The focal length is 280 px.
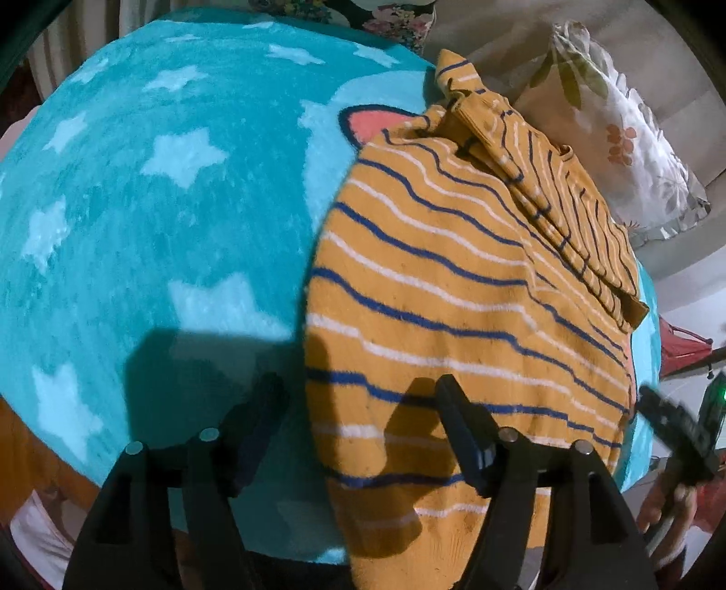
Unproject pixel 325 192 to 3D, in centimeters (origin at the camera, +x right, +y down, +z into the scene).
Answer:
(-1.9, -6.3, 15.0)

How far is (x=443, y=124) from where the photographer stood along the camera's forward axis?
0.609 feet

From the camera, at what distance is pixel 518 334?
14.7 cm

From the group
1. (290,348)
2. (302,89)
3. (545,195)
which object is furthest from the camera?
(545,195)

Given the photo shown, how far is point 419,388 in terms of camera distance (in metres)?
0.128

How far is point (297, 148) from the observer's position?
0.155 metres

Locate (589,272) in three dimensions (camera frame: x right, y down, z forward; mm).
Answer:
(247, -32, 223)

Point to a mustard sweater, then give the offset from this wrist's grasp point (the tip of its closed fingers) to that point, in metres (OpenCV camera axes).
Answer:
(454, 294), offset (0.054, -0.039, 0.020)

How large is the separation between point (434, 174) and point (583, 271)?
0.195 m

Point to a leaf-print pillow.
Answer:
(613, 135)

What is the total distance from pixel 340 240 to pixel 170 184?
106 mm

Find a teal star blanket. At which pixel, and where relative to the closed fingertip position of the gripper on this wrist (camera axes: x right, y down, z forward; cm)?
(159,204), offset (-10.9, -8.9, -1.4)

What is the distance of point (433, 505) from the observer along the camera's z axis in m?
0.108

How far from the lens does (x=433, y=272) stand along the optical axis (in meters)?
0.149

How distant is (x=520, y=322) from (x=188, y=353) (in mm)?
179

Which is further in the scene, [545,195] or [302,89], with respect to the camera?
[545,195]

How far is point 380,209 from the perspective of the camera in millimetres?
146

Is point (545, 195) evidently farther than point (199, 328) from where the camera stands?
Yes

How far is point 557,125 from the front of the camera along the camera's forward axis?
11.04 inches
